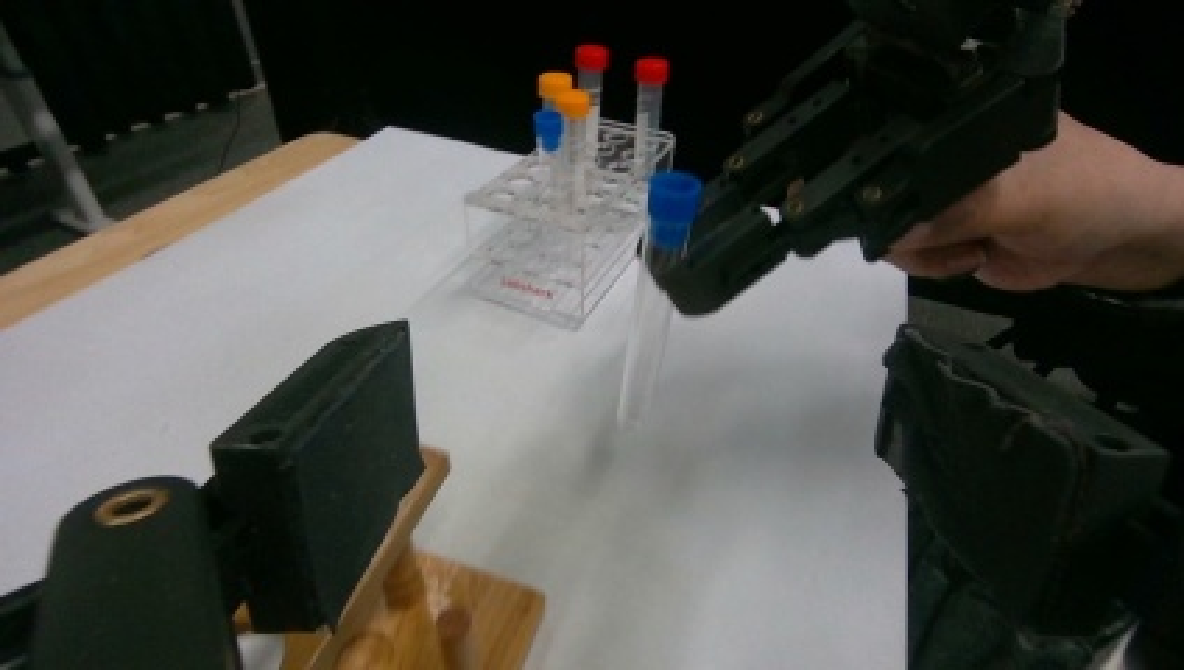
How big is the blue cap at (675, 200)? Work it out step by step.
Actual span ≈ 2.3 cm
Edge pixels: (675, 171), (675, 247)
Apparent span = 247 - 171 = 76 px
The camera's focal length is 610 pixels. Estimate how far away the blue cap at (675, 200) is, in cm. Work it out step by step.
Depth = focal length · actual span / apparent span = 610 · 2.3 / 76 = 18.5 cm
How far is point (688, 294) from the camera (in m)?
0.200
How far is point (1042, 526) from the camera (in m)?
0.065
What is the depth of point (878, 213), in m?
0.178
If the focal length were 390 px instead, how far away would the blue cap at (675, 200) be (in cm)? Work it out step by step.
Depth = focal length · actual span / apparent span = 390 · 2.3 / 76 = 11.8 cm
